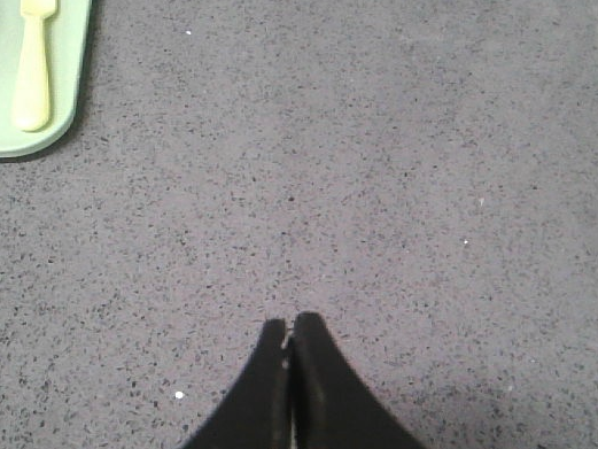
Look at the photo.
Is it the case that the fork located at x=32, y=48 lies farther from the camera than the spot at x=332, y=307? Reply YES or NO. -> YES
